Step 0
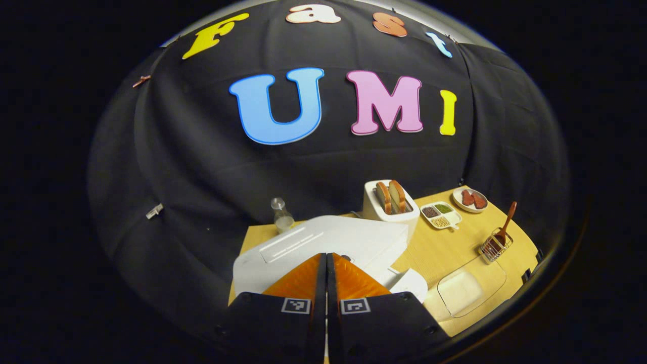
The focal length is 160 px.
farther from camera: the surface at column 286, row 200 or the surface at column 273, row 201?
the surface at column 286, row 200
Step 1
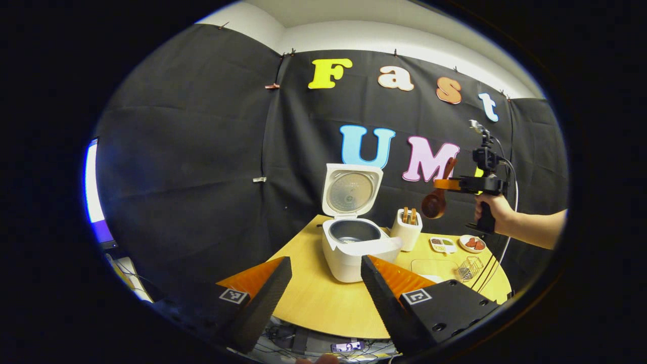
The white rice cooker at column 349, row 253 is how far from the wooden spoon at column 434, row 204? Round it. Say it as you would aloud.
twenty-eight centimetres
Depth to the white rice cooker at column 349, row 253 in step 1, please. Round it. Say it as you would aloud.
forty-three centimetres
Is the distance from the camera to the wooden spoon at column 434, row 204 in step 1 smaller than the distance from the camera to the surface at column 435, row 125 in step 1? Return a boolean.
true
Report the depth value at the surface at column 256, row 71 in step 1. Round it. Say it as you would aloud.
seventy-four centimetres
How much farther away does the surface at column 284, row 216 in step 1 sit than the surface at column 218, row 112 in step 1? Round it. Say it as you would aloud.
fifty centimetres
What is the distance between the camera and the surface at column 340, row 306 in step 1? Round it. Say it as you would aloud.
thirty-five centimetres
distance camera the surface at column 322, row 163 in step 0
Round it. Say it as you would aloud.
fifty-eight centimetres
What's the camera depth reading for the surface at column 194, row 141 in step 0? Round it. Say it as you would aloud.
forty-two centimetres
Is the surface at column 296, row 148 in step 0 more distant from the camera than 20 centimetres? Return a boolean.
true
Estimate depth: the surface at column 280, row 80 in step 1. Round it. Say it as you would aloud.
ninety-three centimetres
